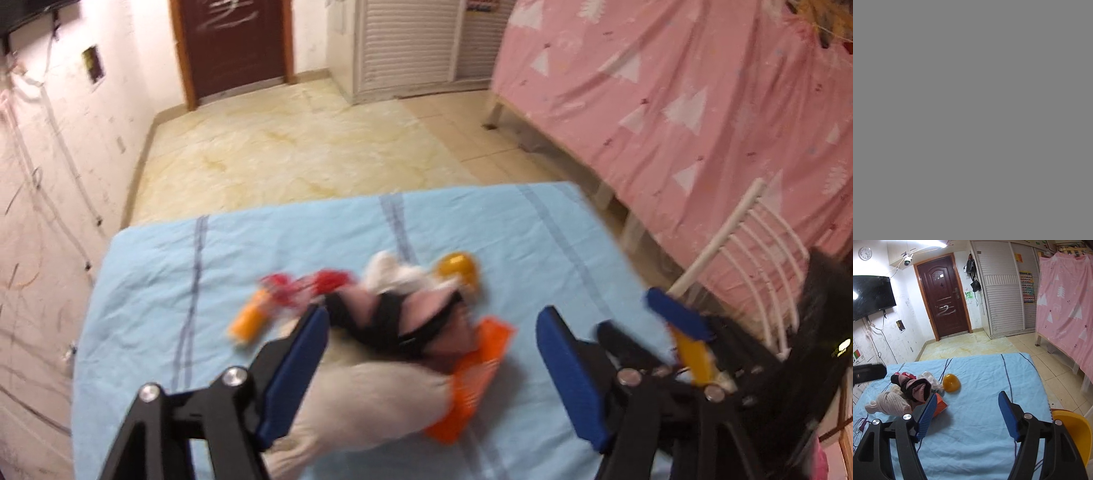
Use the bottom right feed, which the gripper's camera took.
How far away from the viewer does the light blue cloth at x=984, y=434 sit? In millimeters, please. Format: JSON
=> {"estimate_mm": 150}
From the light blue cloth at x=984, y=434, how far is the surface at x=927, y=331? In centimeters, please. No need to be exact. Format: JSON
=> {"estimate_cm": 273}
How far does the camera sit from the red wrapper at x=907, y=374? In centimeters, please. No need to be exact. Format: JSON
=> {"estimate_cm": 23}
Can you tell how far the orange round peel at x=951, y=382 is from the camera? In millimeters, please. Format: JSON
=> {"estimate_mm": 241}
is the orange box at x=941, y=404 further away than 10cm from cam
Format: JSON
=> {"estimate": true}
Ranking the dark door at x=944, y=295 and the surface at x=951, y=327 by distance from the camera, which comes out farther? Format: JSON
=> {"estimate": "surface at x=951, y=327"}
